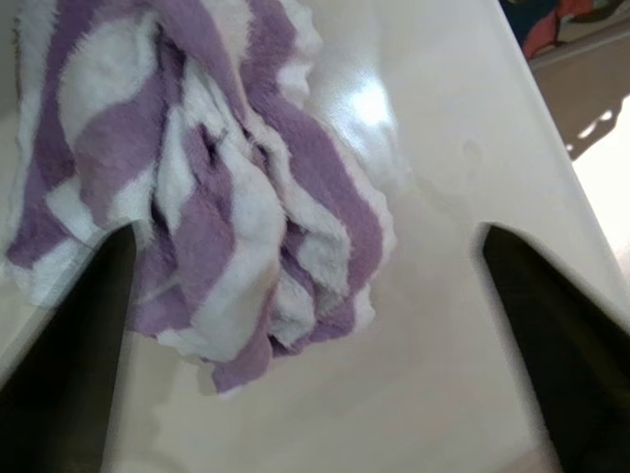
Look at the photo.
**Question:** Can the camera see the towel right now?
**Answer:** Yes.

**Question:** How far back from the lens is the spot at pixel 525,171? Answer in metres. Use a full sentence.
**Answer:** By my estimate, the spot at pixel 525,171 is 0.322 m from the camera.

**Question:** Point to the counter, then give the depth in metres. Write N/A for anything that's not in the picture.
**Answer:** 343,421, 0.311 m

